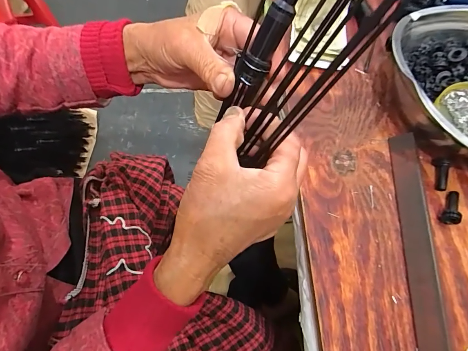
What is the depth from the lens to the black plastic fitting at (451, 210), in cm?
34.3
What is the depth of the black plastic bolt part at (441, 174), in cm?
35.5
